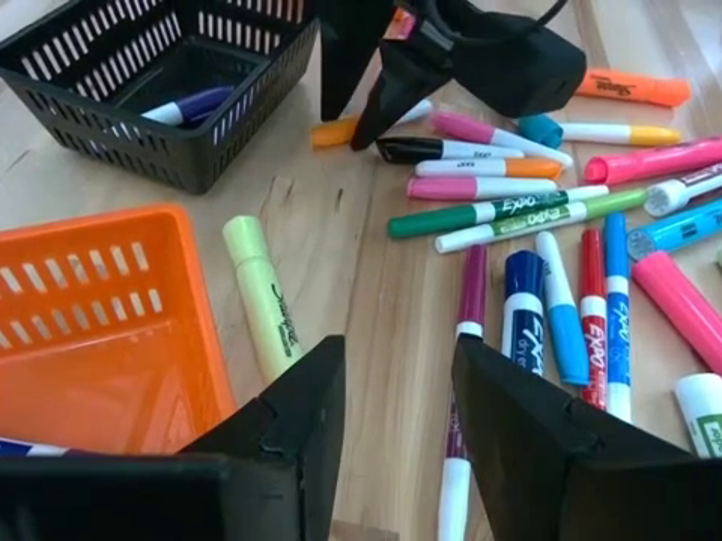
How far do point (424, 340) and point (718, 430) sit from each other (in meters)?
0.12

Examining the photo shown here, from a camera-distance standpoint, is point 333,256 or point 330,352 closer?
point 330,352

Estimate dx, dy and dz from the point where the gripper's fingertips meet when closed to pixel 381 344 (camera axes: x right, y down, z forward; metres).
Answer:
(-0.001, 0.012, 0.103)

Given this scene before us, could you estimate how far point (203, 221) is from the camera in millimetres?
241

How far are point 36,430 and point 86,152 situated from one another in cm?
14.3

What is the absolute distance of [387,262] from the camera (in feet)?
0.79

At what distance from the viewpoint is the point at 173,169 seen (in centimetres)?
23.3

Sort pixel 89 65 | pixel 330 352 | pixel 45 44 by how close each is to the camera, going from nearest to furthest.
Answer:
1. pixel 330 352
2. pixel 45 44
3. pixel 89 65

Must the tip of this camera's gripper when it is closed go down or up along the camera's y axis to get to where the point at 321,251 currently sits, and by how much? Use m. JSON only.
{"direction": "up", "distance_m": 0.029}

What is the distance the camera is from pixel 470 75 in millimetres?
206

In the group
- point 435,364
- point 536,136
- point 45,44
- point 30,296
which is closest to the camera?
point 30,296

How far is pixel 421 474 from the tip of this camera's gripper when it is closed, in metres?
0.09

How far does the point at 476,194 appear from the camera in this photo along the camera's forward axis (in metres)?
0.27

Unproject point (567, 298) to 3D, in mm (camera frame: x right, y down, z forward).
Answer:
(95, 13, 225)

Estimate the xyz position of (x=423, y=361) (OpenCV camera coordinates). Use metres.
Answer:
(0.027, 0.039, 0.210)

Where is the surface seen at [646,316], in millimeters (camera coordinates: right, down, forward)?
(140, 23, 239)

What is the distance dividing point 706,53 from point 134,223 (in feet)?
1.57

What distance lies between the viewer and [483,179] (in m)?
0.27

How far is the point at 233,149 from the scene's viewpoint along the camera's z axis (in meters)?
0.25

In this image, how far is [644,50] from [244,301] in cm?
40.0

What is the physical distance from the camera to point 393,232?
0.24 m

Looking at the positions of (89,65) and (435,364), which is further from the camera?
(89,65)

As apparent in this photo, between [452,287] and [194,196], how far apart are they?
138mm

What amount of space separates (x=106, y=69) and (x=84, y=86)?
0.02 metres

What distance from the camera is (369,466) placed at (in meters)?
0.18

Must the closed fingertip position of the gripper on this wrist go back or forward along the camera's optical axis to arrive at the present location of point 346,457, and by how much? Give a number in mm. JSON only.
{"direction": "forward", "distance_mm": 73}

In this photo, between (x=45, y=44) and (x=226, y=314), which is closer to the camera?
(x=226, y=314)
